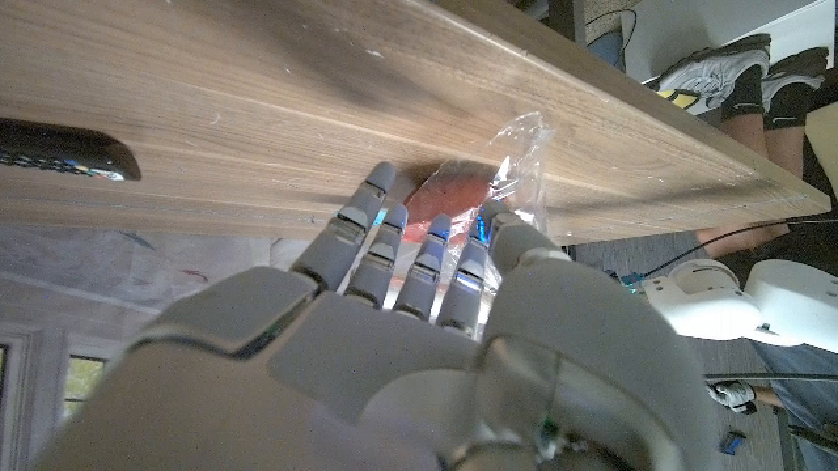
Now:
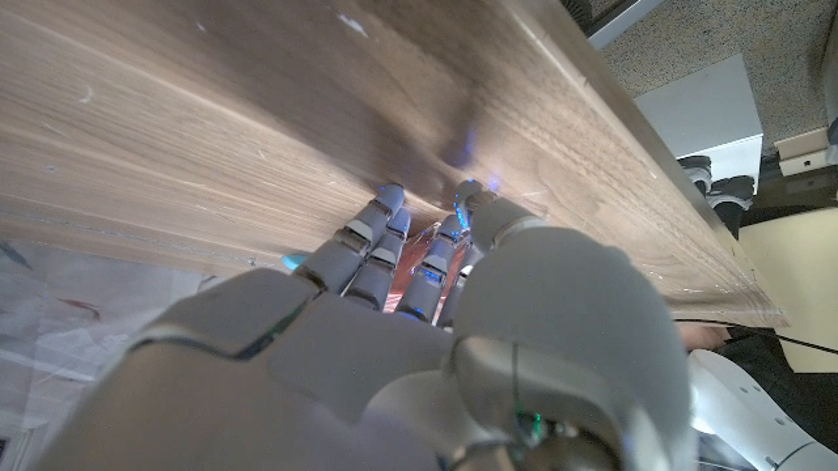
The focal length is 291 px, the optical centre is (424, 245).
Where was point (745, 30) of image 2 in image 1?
out of view
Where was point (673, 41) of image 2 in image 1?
out of view
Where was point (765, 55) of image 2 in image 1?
out of view
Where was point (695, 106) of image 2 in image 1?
out of view
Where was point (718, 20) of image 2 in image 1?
out of view
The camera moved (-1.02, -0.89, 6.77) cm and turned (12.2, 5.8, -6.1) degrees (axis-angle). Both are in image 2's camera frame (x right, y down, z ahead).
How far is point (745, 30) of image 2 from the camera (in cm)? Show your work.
Same point in image 1: out of view, so can't triangulate
Estimated depth ≈ 71.8 cm
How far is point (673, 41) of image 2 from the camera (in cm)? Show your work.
Same point in image 1: out of view, so can't triangulate
Estimated depth ≈ 75.8 cm
